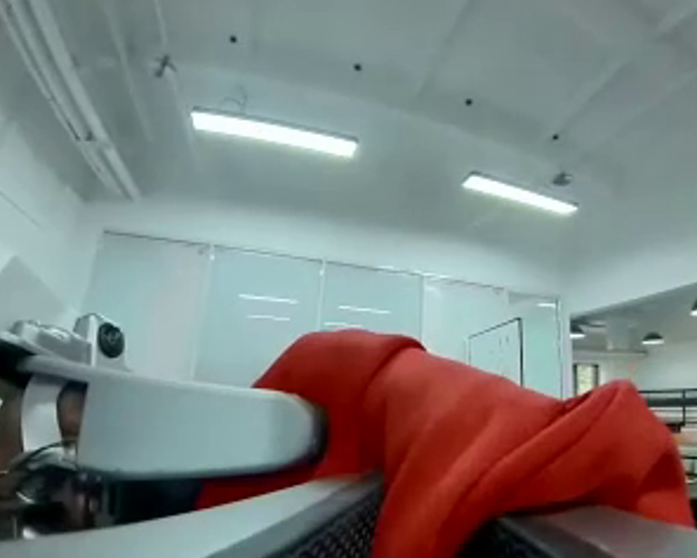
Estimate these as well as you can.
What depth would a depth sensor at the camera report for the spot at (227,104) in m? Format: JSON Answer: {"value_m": 3.32}
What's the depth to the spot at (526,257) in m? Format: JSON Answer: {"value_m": 4.46}
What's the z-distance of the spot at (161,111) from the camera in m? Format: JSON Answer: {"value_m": 3.43}
